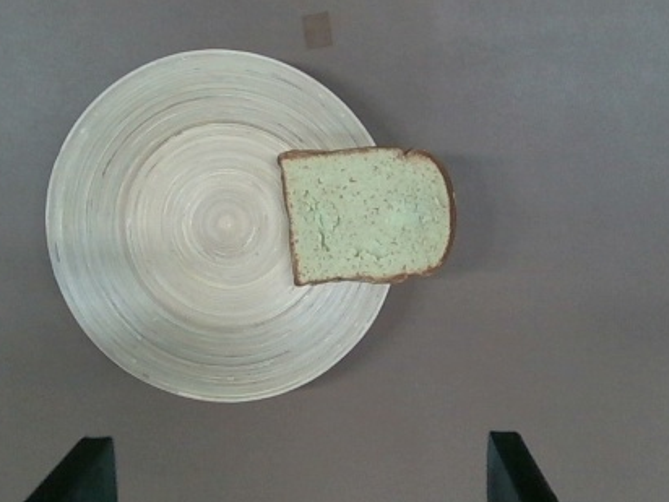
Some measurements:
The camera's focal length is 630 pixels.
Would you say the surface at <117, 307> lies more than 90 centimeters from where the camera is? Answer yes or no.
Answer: No
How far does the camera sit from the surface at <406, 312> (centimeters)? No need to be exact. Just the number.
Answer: 58
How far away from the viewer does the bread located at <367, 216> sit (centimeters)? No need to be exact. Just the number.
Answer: 52
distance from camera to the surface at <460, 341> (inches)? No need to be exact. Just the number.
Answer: 23
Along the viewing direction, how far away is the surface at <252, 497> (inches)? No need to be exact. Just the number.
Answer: 25
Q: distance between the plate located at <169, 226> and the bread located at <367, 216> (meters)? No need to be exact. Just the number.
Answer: 0.18
